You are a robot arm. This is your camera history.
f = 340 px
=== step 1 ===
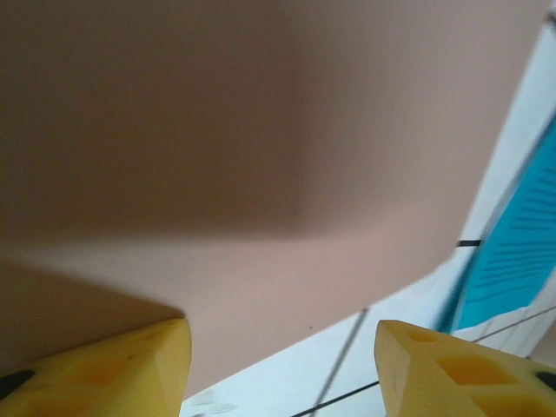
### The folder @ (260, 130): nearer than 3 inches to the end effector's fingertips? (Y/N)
Y

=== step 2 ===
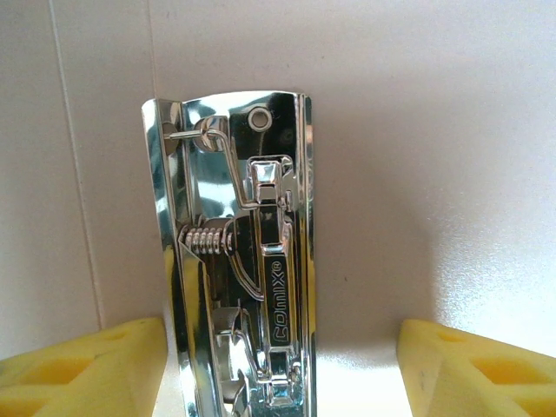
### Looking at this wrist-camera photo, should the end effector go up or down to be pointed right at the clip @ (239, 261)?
up

